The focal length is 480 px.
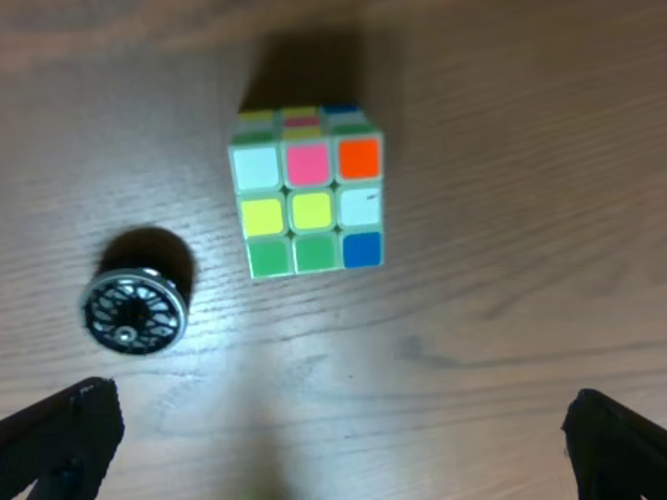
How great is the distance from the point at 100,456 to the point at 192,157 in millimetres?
156

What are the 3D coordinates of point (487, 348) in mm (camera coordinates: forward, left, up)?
(300, -98, -62)

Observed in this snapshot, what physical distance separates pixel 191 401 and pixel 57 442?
0.223 m

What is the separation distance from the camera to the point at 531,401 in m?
0.328

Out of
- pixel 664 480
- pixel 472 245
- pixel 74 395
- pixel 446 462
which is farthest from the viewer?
pixel 446 462

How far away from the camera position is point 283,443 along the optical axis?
31.7 cm

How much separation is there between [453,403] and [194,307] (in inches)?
7.20

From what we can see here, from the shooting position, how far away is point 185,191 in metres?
0.229

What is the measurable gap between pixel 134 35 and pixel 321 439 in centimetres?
25.9

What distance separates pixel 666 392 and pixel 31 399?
42.5cm

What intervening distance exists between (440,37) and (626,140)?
117 millimetres

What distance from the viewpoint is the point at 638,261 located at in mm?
283

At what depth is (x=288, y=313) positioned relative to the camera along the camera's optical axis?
26.9cm

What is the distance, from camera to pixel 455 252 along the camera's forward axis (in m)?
0.264

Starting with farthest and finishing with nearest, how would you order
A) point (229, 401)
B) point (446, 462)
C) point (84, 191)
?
1. point (446, 462)
2. point (229, 401)
3. point (84, 191)

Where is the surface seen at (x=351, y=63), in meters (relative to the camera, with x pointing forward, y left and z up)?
(0.212, -0.008, 0.083)

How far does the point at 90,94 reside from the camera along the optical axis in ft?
0.670

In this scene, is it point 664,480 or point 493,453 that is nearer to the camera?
point 664,480

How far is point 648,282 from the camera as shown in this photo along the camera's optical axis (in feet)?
0.957

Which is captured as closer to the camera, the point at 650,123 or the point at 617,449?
the point at 617,449

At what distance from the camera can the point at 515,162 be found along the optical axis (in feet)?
0.797

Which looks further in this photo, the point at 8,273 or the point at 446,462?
the point at 446,462

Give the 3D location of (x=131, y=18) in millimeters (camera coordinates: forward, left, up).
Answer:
(193, 83, 95)
